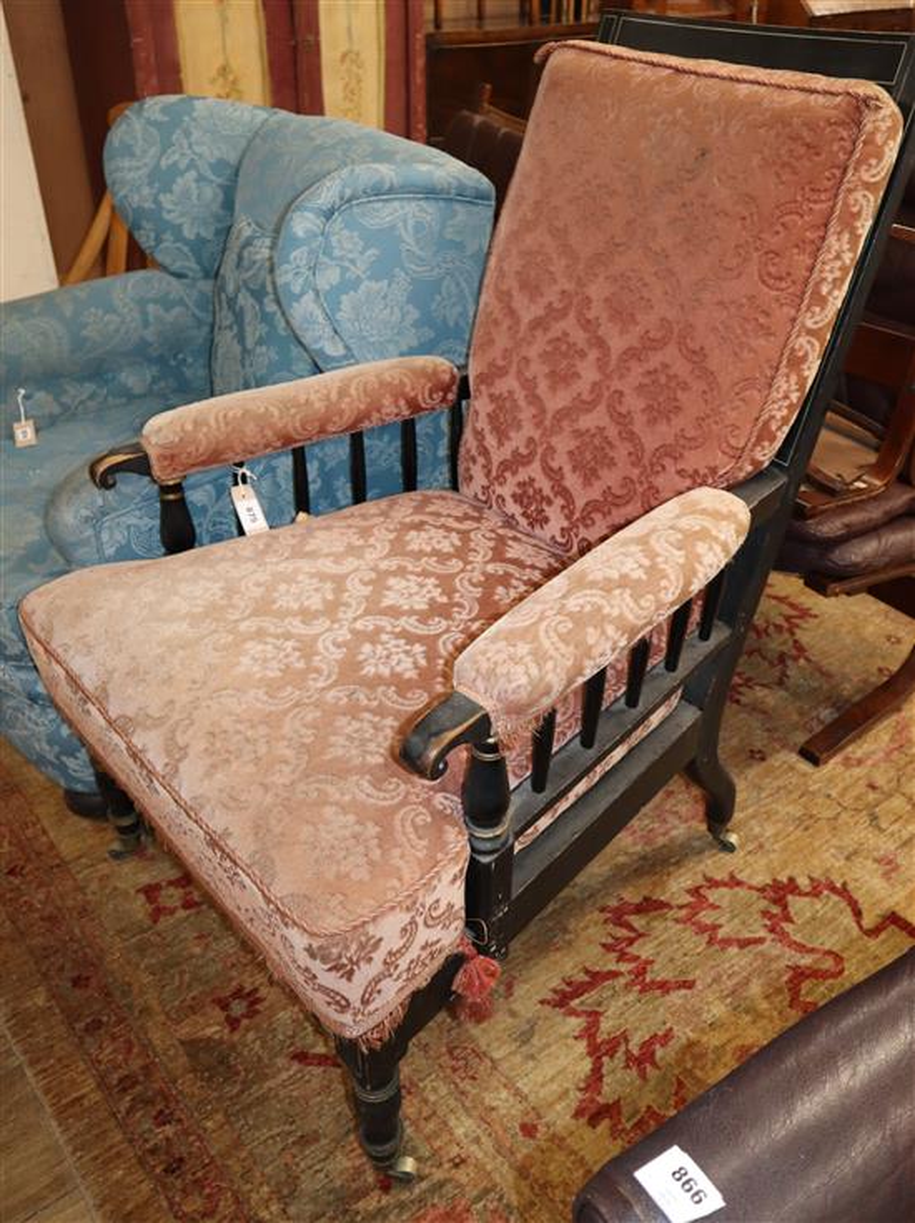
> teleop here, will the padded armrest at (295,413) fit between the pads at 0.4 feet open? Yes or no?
Yes
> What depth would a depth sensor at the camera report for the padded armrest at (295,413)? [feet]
6 feet
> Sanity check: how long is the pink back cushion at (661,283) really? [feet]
2 feet
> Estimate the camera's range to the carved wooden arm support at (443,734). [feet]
4 feet
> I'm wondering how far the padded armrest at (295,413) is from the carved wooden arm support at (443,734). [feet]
2 feet
